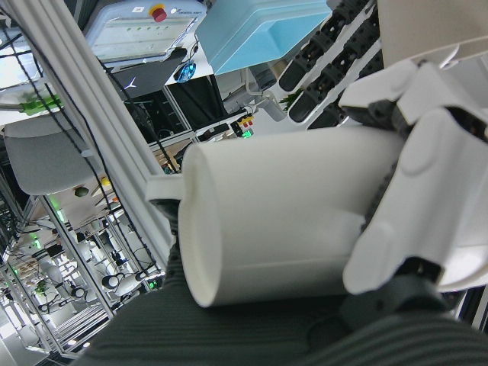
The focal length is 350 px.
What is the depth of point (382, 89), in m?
0.11
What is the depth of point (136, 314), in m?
0.10
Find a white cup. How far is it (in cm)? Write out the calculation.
Position in the image: (273, 206)
Endpoints: (270, 136), (289, 297)
Apparent size = sqrt((289 - 270)^2 + (297 - 136)^2) = 162 px
True size ≈ 5.3 cm
Distance from the camera = focal length * true size / apparent size = 350 * 5.3 / 162 = 11.5 cm
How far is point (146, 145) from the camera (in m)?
0.51
